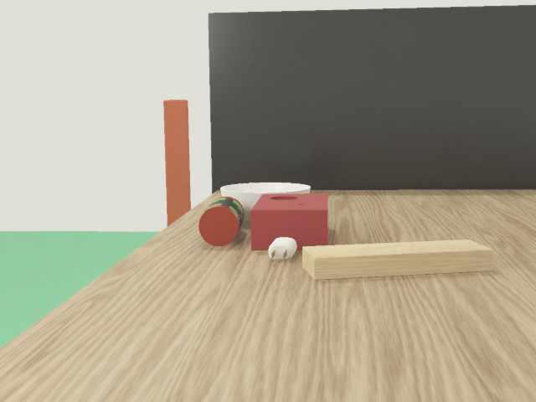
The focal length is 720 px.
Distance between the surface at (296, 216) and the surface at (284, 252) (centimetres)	7.9
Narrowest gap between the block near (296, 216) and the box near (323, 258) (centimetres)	8.0
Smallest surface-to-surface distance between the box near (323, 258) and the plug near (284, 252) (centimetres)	2.4
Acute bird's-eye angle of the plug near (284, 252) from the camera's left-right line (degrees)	80
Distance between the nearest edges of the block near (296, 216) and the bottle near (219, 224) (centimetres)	1.7
